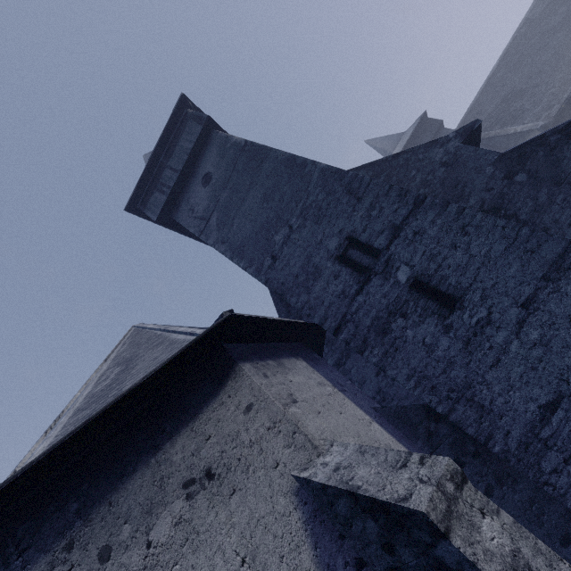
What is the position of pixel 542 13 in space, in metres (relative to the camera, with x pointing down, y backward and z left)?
(-19.09, -20.06, -18.09)

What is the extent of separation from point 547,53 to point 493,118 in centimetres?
429

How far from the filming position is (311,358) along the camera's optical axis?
6535 mm

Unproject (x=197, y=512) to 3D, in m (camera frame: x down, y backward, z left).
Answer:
(2.61, -3.29, 1.01)

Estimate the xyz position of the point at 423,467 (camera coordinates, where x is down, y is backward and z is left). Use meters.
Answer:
(1.78, -2.80, -1.35)

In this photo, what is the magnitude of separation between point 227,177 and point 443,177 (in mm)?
6173

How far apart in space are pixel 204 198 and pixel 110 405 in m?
7.03

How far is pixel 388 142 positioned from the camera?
2495cm

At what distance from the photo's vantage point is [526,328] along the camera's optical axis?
4461 millimetres

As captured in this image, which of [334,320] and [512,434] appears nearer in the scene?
[512,434]

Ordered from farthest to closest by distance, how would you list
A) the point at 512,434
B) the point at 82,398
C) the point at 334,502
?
the point at 82,398 > the point at 512,434 > the point at 334,502

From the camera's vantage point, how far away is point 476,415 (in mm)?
4609

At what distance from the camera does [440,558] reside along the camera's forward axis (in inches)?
92.7

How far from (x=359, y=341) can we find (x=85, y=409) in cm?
499

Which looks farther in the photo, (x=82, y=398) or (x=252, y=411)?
(x=82, y=398)

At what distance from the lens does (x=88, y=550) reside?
3154 mm

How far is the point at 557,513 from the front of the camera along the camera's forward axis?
4.30 metres

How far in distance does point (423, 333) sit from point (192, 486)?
4.34 metres

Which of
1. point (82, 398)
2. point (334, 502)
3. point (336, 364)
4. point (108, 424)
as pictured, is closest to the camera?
point (334, 502)

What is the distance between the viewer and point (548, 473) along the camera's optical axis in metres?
4.08

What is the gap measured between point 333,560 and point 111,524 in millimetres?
2515

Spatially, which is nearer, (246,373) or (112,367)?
(246,373)

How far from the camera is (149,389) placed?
13.2 ft
